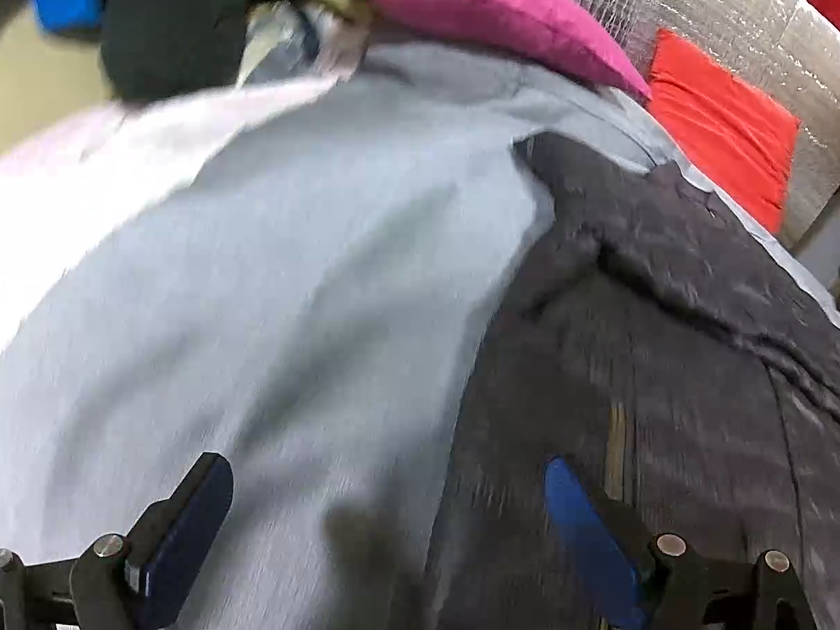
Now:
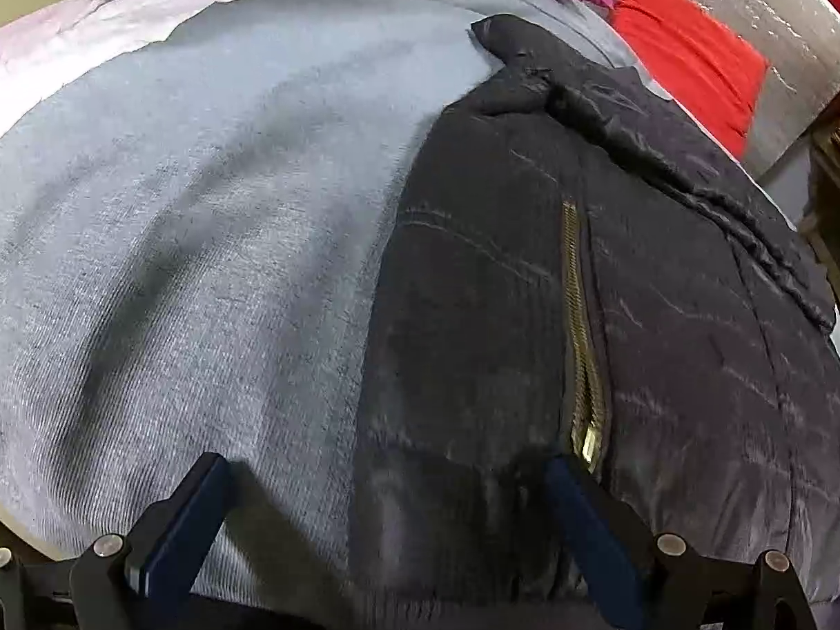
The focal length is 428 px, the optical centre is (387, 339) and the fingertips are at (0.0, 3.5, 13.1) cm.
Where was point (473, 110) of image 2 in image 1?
[524, 315]
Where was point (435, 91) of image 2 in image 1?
[484, 257]
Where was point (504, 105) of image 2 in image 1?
[555, 283]
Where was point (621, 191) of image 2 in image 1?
[668, 358]
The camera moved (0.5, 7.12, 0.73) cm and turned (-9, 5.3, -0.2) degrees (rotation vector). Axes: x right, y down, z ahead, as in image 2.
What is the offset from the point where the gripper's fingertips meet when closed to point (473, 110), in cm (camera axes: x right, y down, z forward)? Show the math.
Match in image 1: (524, 315)
Lens distortion: too large to triangulate
Estimated depth ≈ 21.7 cm
Right of the camera ≈ 5.0 cm
Down from the camera ≈ -13.2 cm
From the fingertips = (right, down, depth) − fingertips = (5.0, -13.2, 21.7) − (0.0, 3.5, 13.1) = (5.0, -16.7, 8.6) cm
Between the fingers? no
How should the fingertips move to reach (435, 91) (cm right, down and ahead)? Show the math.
Match in image 1: (484, 257)
Lens distortion: too large to triangulate
Estimated depth ≈ 24.6 cm
Right of the camera ≈ 3.1 cm
Down from the camera ≈ -16.3 cm
From the fingertips = (right, down, depth) − fingertips = (3.1, -16.3, 24.6) − (0.0, 3.5, 13.1) = (3.1, -19.8, 11.5) cm
Between the fingers? no
